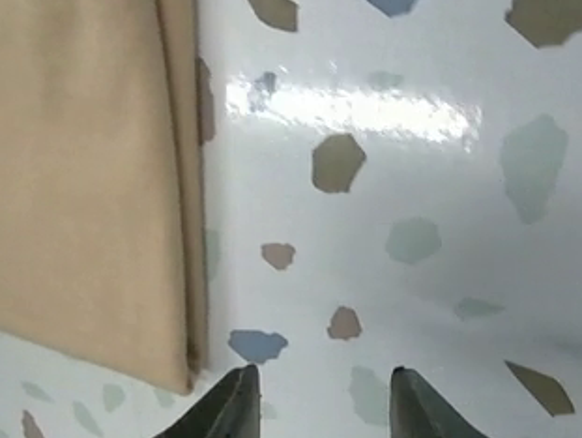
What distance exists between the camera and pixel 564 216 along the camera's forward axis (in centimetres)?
14.8

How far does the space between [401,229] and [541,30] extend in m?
0.052

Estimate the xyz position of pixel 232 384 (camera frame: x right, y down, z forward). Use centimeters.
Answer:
(-1.0, 2.9, 12.9)

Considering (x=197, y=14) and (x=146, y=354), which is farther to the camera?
(x=146, y=354)

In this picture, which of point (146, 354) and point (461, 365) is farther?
point (146, 354)

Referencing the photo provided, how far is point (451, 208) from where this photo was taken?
160 mm

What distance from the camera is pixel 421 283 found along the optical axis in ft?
0.557

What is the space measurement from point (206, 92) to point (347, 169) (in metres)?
0.040

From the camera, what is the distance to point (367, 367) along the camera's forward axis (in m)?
0.186

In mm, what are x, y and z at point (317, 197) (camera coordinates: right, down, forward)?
(6, -5, 176)

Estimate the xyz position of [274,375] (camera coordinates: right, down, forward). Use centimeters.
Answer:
(-0.5, 4.4, 20.3)

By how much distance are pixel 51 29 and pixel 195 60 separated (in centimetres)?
4.6

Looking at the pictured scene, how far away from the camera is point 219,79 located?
0.179 meters

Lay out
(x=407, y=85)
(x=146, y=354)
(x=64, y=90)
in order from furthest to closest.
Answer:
(x=146, y=354) > (x=64, y=90) > (x=407, y=85)

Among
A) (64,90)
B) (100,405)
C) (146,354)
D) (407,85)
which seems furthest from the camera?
(100,405)

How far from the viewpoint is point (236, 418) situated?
11.3 centimetres

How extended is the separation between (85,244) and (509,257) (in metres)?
0.128

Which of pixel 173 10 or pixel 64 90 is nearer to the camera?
pixel 173 10

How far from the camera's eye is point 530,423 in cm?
16.7

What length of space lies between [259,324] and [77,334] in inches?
2.92

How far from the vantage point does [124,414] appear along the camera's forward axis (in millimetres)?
245

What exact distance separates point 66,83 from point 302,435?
0.116 m

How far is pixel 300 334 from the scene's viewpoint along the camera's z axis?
0.636 ft
